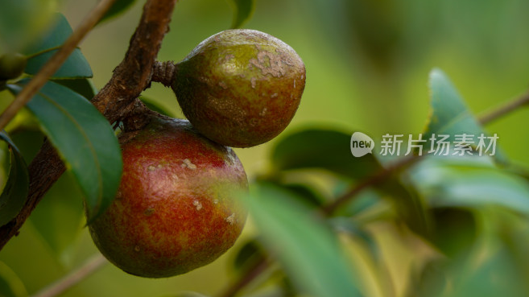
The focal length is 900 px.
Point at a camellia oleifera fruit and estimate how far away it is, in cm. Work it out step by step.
Location: (171, 201)
Endpoints: (135, 274), (203, 137)
Size in pixels = sqrt((203 - 135)^2 + (274 - 137)^2) = 153 px
Actual size ≈ 4.1 cm
Distance = focal length * actual size / size in pixels = 900 * 4.1 / 153 = 24.1 cm
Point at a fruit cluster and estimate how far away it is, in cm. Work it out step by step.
Location: (197, 155)
Endpoints: (130, 271), (267, 35)
Size in pixels = sqrt((267 - 130)^2 + (271 - 35)^2) = 273 px
Actual size ≈ 7.4 cm
Distance = focal length * actual size / size in pixels = 900 * 7.4 / 273 = 24.4 cm
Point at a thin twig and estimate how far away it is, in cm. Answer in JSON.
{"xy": [54, 63], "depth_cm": 19.9}
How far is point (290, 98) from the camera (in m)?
0.246
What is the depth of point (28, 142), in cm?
30.6
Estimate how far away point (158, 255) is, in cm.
24.2
